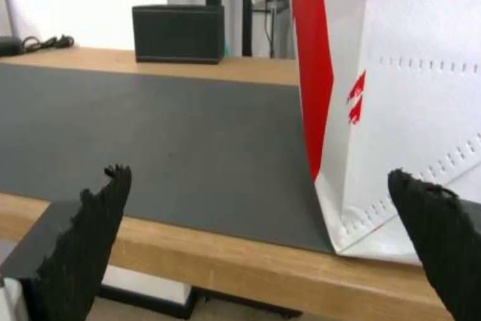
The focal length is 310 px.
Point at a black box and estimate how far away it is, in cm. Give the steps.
Location: (170, 32)
Edges: (134, 34), (223, 34)
Apparent size = 223 − 134 = 89 px
Physical size ≈ 21.0 cm
Depth = focal length × physical size / apparent size = 310 × 21.0 / 89 = 73.1 cm
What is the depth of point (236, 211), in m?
0.252
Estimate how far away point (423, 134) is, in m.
0.173
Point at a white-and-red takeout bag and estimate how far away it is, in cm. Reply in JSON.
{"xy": [416, 37], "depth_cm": 16.3}
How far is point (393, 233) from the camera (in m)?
0.184
